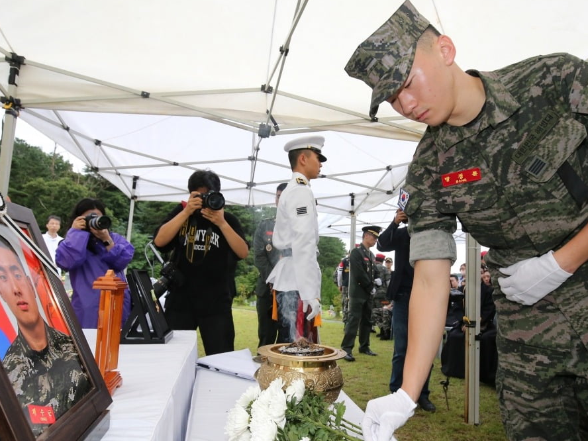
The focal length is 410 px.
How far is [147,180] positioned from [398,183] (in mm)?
5490

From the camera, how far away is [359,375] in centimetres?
558

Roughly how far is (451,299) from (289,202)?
466cm

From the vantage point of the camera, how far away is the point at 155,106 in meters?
4.80

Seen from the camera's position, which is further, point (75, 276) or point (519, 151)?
point (75, 276)

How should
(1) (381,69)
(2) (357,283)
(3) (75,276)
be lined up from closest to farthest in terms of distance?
(1) (381,69)
(3) (75,276)
(2) (357,283)

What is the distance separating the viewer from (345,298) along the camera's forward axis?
9.98m

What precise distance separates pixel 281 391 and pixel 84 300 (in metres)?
2.58

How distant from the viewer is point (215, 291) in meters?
2.89

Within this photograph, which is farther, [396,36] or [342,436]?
[396,36]

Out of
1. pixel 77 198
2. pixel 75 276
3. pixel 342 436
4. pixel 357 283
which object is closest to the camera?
pixel 342 436

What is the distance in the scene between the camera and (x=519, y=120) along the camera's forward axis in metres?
1.27

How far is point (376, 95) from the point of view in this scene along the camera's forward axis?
118 centimetres

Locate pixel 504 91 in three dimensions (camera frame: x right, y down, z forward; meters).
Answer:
(0.64, -0.39, 1.29)

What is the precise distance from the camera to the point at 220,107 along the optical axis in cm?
514

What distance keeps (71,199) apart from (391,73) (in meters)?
23.3

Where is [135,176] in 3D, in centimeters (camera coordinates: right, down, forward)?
(-354, -98, 907)

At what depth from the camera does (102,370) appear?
115cm

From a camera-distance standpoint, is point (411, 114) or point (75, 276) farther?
point (75, 276)

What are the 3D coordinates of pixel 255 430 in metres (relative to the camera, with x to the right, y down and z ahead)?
(-0.08, 0.43, 0.81)

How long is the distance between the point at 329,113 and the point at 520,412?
440 centimetres

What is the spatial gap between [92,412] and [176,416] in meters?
0.51

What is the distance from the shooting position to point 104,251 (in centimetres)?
306
